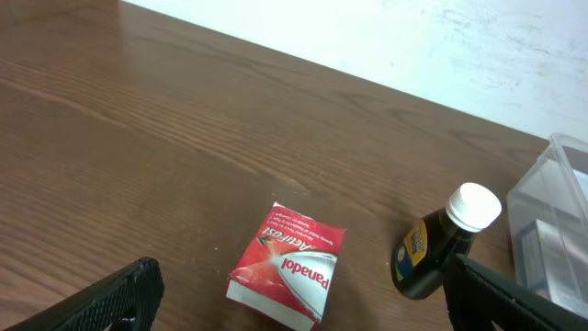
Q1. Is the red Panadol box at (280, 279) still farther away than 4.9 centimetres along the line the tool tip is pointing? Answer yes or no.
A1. yes

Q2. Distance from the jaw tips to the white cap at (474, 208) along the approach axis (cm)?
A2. approx. 9.9 centimetres

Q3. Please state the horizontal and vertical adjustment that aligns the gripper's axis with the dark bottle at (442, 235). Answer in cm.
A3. right: 10.9 centimetres, down: 7.2 centimetres

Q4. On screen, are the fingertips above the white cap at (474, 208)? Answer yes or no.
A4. no

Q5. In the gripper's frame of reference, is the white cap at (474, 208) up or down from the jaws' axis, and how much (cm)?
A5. down: 4.3 centimetres

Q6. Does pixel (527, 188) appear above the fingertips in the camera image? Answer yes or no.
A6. yes

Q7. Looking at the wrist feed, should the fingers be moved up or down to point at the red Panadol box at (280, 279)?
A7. down

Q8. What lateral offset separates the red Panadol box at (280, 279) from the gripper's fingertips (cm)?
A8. left: 1.1 centimetres

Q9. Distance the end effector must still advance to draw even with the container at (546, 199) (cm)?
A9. approx. 19.3 centimetres

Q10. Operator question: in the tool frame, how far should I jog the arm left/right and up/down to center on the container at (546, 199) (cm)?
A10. right: 26.2 centimetres, down: 9.5 centimetres

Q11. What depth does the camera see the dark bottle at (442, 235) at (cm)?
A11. approx. 22.1 centimetres

